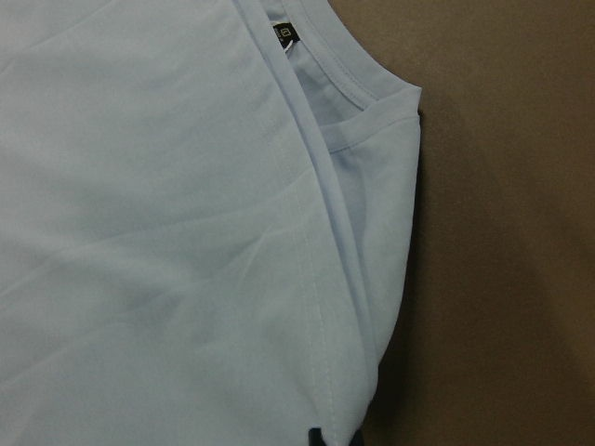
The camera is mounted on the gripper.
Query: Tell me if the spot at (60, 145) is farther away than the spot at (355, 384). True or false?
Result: true
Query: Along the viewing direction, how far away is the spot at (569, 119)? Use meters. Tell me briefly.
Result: About 0.201m from the camera.
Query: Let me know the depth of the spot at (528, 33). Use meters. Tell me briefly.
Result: The camera is 0.218m from the spot at (528, 33).
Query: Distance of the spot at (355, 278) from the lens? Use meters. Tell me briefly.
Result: Roughly 0.203m.
